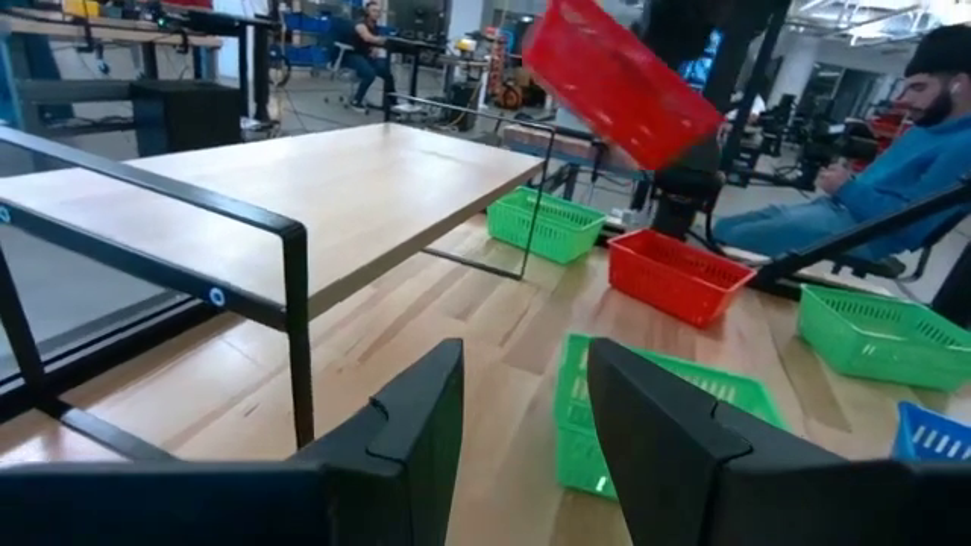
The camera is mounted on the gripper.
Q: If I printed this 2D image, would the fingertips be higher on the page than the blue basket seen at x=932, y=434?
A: Yes.
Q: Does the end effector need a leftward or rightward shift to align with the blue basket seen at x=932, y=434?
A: Right, I think.
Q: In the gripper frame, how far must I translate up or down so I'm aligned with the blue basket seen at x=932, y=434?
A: Roughly 17.9 cm down.
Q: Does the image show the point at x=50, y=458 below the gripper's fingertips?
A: Yes.
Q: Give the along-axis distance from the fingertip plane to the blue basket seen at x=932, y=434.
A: 20.6 cm along the approach axis.
